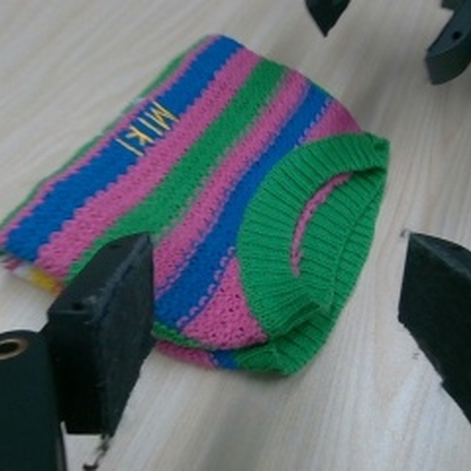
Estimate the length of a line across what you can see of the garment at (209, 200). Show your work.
Real size ≈ 13.2 cm
Opposite edges: (94, 138), (356, 280)
Apparent size = sqrt((356 - 94)^2 + (280 - 138)^2) = 298 px
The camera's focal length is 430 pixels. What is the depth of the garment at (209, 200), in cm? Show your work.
Distance from the camera = focal length * real size / apparent size = 430 * 13.2 / 298 = 19.0 cm
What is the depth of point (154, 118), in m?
0.201
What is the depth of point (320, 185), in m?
0.200
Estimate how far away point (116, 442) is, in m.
0.146
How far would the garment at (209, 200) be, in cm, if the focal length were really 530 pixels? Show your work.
Distance from the camera = focal length * real size / apparent size = 530 * 13.2 / 298 = 23.5 cm
